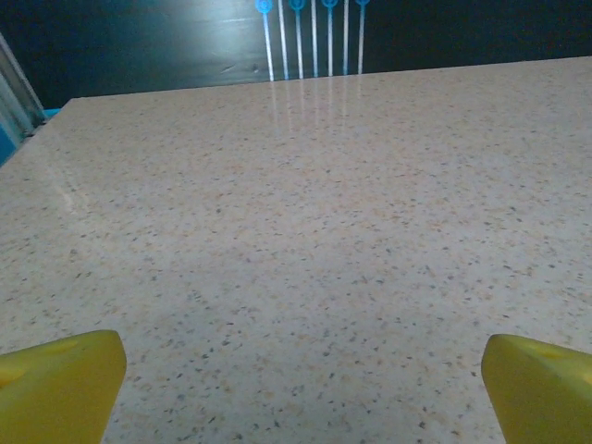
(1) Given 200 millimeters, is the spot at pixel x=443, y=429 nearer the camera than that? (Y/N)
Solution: Y
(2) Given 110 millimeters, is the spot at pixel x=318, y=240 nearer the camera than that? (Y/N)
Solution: N
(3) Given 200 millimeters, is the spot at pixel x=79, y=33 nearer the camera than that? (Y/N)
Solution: N
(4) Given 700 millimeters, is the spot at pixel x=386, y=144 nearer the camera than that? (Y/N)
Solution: Y
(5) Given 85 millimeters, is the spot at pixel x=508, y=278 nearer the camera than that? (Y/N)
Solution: N
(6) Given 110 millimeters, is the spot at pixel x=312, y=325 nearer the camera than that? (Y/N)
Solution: N
